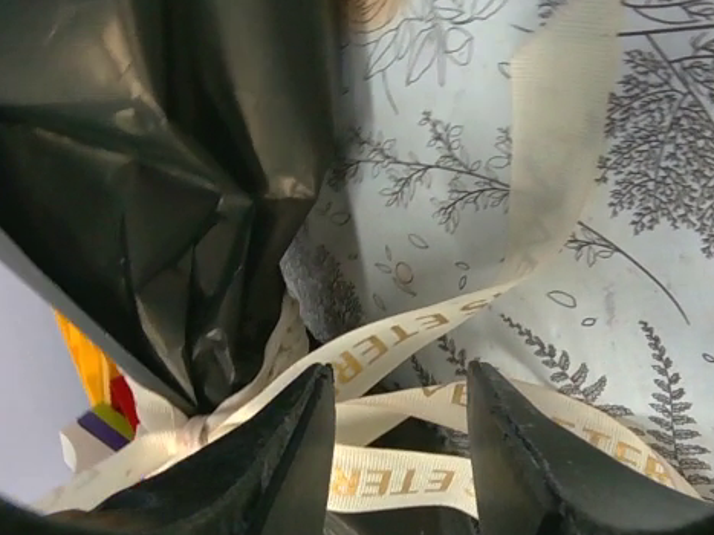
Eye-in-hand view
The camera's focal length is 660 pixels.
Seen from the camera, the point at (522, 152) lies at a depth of 167 millimeters.
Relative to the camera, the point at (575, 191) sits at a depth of 160 millimeters.
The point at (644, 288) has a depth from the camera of 153 millimeters.
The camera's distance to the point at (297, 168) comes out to 190 millimeters.
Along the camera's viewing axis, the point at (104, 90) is 166 millimeters out.
